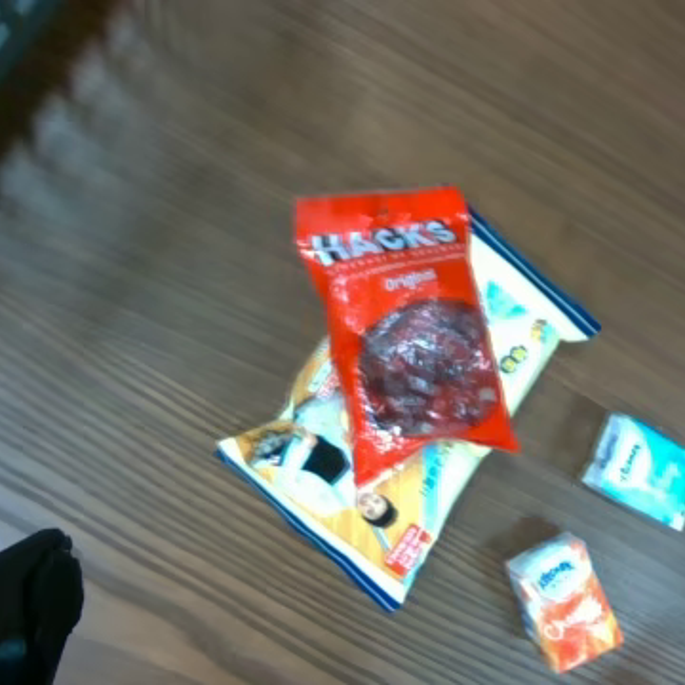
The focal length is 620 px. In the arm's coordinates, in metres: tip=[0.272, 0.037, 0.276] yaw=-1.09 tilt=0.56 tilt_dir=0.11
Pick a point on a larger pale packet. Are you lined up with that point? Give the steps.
Larger pale packet: pixel (351, 486)
Spot straight below the gripper: (283, 432)
Offset right in the image: about 0.037 m
Offset up in the image: about -0.028 m
Image right, in the arm's axes = (cos(yaw), sin(yaw)) = (cos(-1.09), sin(-1.09)) = (0.462, -0.887)
Image up, in the arm's axes = (-sin(yaw), cos(yaw)) = (0.887, 0.462)
Move = offset right * image right + offset up * image up = 0.037 * (0.462, -0.887) + (-0.028) * (0.887, 0.462) = (-0.008, -0.046) m
New position = tip + move = (0.272, 0.037) + (-0.008, -0.046) = (0.264, -0.009) m
Distance to move = sqrt((-0.008)^2 + (-0.046)^2) = 0.047 m
Lined up (within 0.02 m)? 0.047 >= 0.02, so no
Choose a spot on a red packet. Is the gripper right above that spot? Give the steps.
Red packet: pixel (398, 324)
Spot straight below the gripper: (283, 432)
Offset right in the image: about 0.061 m
Offset up in the image: about 0.060 m
Image right, in the arm's axes = (cos(yaw), sin(yaw)) = (cos(-1.09), sin(-1.09)) = (0.462, -0.887)
Image up, in the arm's axes = (-sin(yaw), cos(yaw)) = (0.887, 0.462)
Move = offset right * image right + offset up * image up = 0.061 * (0.462, -0.887) + 0.060 * (0.887, 0.462) = (0.081, -0.026) m
New position = tip + move = (0.272, 0.037) + (0.081, -0.026) = (0.353, 0.011) m
Distance to move = sqrt(0.081^2 + (-0.026)^2) = 0.085 m
Lined up (within 0.02 m)? 0.085 >= 0.02, so no
